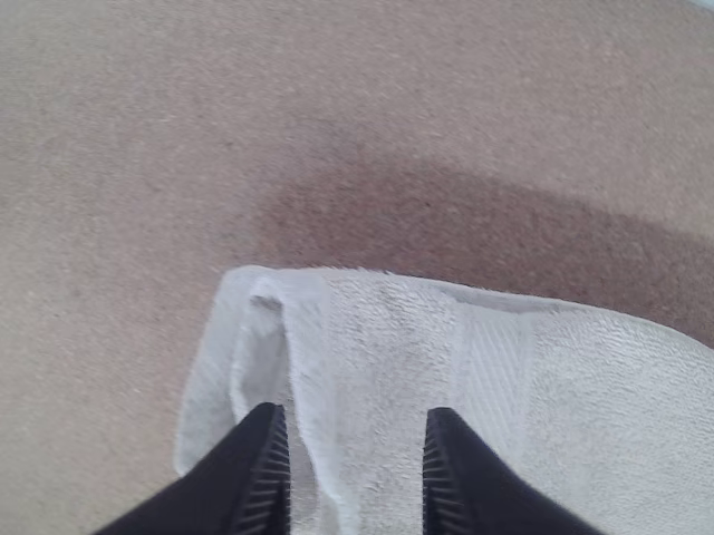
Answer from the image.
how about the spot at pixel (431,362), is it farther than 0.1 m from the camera yes
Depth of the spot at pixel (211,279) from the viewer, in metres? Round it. around 0.23 m
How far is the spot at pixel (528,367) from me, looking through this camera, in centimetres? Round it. around 21 cm
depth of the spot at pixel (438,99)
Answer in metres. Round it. around 0.23 m
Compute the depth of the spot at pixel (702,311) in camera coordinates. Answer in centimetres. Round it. around 22 cm
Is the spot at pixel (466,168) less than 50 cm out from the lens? yes
